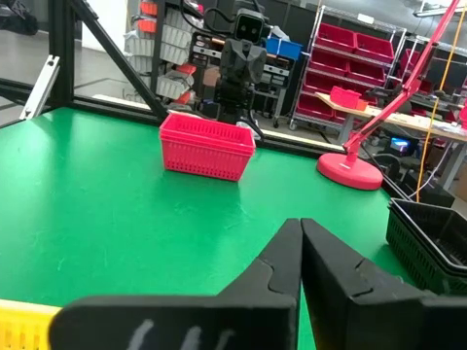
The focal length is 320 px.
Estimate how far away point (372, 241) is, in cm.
44.9
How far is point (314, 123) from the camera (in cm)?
435.5
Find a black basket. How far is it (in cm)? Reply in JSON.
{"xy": [420, 243], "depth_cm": 36.7}
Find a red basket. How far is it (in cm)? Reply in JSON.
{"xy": [209, 147], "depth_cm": 48.7}
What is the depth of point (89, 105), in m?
0.68
